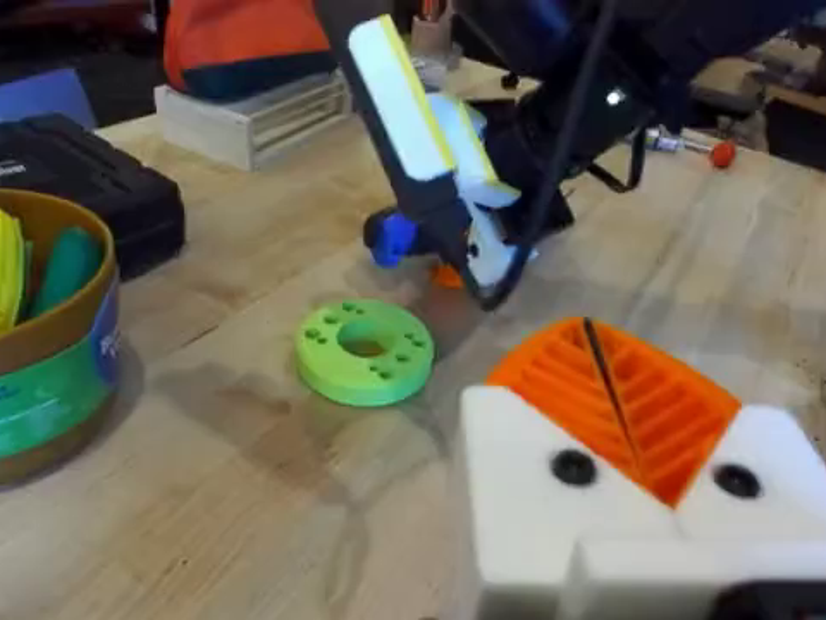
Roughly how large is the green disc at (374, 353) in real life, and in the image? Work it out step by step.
True size ≈ 8.4 cm
Opposite edges: (298, 353), (432, 353)
Size in pixels = 432 − 298 = 134 px
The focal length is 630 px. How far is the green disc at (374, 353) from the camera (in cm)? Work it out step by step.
Distance = focal length × true size ÷ size in pixels = 630 × 8.4 ÷ 134 = 39.5 cm
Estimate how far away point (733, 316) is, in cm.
52.4
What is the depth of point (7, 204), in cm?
33.6
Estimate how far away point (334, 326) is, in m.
0.409
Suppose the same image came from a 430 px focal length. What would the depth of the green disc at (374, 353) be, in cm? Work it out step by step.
Distance = focal length × true size ÷ size in pixels = 430 × 8.4 ÷ 134 = 27.0 cm
